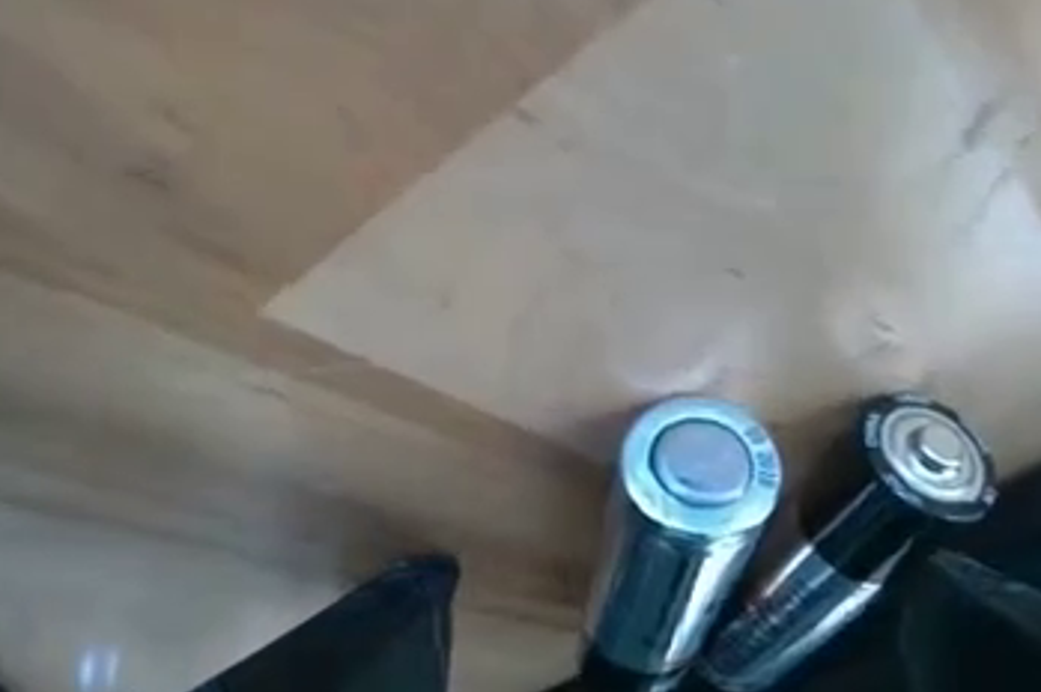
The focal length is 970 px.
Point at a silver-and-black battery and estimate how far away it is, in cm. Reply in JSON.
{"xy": [699, 469], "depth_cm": 8.6}
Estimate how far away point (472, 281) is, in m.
0.066
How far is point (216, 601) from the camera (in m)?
0.099
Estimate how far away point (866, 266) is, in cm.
7.8
